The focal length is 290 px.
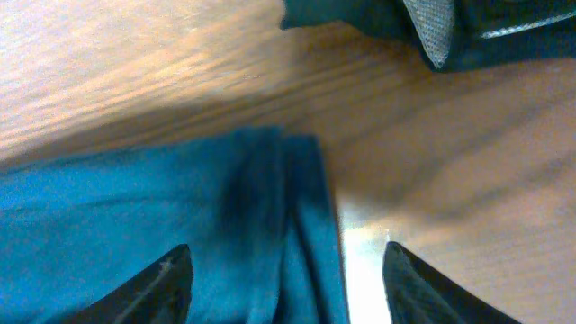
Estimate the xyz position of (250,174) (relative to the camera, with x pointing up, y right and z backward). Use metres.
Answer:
(-0.007, -0.018, -0.148)

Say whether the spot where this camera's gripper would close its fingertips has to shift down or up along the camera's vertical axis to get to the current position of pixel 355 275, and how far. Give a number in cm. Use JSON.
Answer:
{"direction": "down", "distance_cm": 2.3}

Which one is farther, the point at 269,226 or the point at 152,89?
the point at 152,89

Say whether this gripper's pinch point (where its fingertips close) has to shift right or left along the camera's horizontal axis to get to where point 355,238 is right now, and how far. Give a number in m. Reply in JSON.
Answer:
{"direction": "right", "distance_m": 0.035}

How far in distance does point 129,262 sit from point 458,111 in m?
0.191

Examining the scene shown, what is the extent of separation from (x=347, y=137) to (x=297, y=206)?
4.3cm

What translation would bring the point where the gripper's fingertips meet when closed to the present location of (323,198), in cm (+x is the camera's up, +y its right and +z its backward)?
(1.6, 1.9, -4.8)

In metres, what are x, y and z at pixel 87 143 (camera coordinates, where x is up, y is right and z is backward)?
(0.011, -0.122, -0.178)

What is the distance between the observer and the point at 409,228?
14.0 centimetres

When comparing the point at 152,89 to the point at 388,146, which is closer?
the point at 388,146

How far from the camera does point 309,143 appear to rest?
0.145 metres

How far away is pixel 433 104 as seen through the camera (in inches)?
5.39

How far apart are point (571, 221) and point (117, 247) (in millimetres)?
227

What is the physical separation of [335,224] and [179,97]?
0.360 feet

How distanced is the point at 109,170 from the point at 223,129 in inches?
2.82

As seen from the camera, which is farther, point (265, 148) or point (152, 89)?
point (152, 89)

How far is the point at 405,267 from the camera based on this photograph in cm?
7.8

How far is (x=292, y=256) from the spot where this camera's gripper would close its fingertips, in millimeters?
52

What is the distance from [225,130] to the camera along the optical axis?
15.9 centimetres

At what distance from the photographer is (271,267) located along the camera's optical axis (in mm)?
148

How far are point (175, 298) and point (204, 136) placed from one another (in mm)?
95

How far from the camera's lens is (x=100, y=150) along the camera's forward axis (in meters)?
0.176

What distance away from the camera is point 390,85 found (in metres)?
0.141

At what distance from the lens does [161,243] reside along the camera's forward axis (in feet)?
0.524

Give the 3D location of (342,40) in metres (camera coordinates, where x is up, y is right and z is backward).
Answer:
(0.060, 0.029, -0.145)
